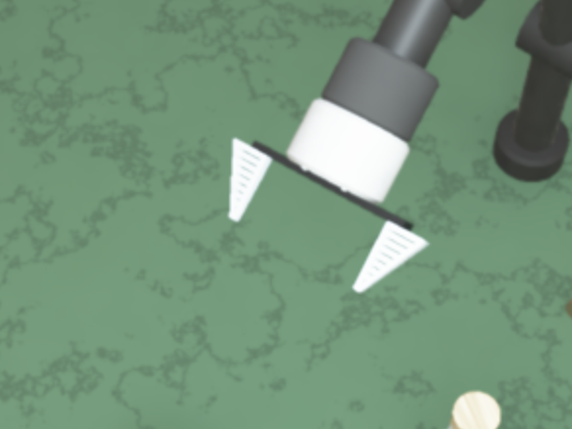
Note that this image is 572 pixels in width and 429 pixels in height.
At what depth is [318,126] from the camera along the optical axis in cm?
95.7

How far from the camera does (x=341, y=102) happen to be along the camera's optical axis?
0.954 metres

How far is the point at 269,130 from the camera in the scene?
1434 mm

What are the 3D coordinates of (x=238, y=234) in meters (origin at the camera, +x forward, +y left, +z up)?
(1.372, 0.045, -0.018)

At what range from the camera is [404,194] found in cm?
139.7

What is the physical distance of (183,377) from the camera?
4.244 ft

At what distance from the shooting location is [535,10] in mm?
1253

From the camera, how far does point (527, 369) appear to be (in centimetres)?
130.3

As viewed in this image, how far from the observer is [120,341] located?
4.301 ft

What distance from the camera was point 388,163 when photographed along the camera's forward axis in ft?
3.147
